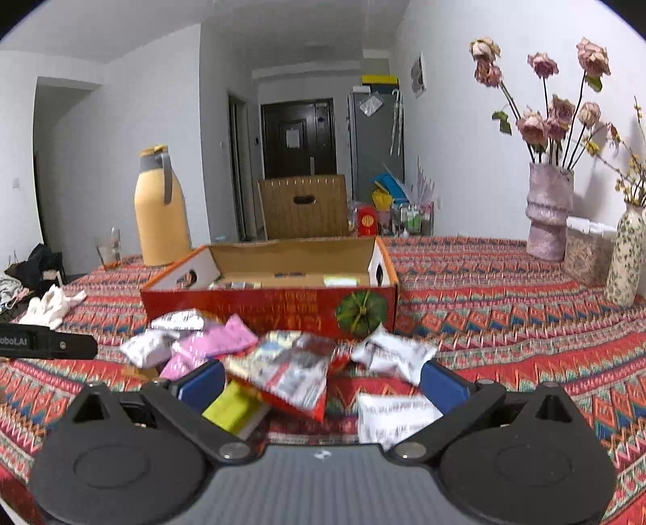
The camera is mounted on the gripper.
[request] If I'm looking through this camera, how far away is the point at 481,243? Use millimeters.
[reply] Approximately 729 millimeters.
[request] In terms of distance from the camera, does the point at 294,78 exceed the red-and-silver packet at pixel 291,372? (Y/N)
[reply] Y.
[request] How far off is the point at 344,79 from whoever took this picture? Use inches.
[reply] Approximately 155.3 inches.
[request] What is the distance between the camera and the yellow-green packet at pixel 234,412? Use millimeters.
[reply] Approximately 206 millimeters.
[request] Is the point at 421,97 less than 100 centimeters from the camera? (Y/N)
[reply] N.
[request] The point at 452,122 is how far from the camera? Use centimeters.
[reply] Approximately 145.0 centimeters.
